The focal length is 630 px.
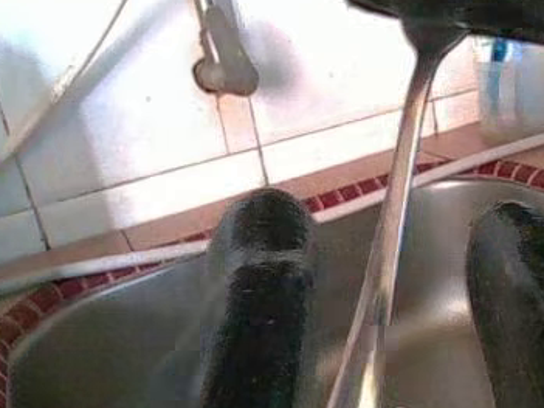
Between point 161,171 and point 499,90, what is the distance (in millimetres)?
305

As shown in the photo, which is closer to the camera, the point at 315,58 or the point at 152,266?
the point at 152,266

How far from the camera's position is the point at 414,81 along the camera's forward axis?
16.2 cm

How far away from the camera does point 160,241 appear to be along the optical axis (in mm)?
508

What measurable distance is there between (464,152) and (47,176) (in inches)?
14.25

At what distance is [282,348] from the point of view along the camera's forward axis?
66 millimetres

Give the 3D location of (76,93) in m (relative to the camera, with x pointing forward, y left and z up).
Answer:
(0.509, 0.151, 0.086)

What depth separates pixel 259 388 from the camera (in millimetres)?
61

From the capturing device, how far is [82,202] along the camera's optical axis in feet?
1.735

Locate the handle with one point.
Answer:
(360, 376)

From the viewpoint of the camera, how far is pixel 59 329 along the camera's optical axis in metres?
0.433

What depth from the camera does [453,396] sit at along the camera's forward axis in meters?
0.484

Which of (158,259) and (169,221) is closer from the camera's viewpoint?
(158,259)

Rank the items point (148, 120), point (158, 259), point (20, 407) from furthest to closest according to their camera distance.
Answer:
point (148, 120) > point (158, 259) > point (20, 407)

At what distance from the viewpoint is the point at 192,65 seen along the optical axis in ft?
1.763

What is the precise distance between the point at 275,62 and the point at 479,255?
1.601ft

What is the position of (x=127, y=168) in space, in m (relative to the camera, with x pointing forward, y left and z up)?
(0.537, 0.118, 0.030)

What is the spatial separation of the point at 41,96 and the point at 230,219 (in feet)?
1.456
